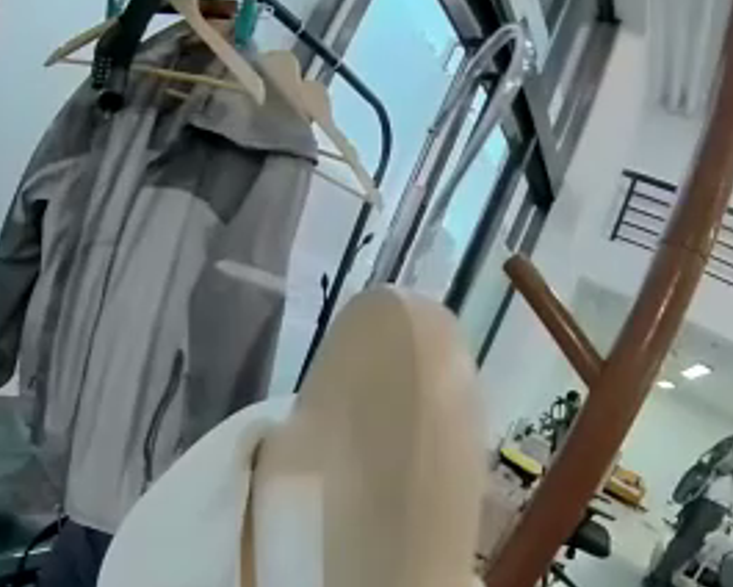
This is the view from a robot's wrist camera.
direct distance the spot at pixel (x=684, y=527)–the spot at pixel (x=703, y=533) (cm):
17.3
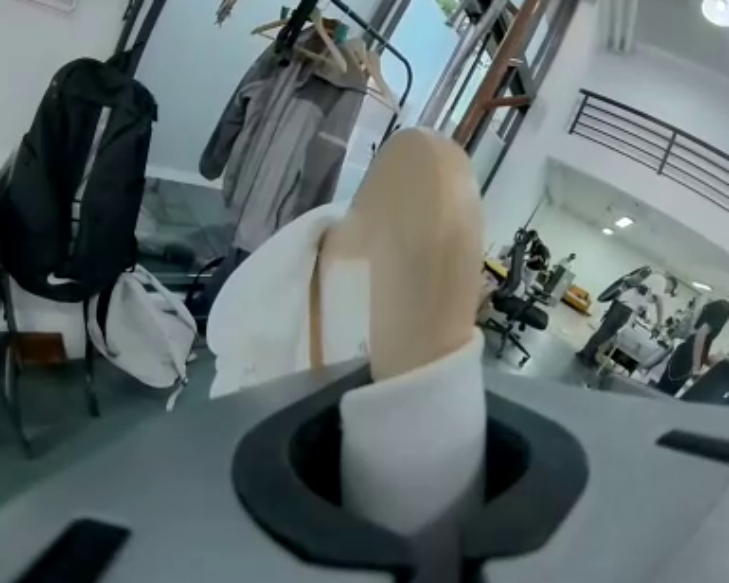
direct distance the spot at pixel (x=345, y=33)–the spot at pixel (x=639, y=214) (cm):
537.1
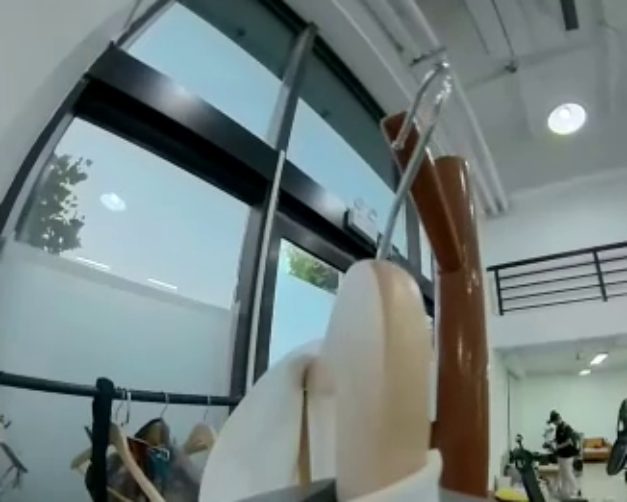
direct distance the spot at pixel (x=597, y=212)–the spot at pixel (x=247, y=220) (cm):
505.9
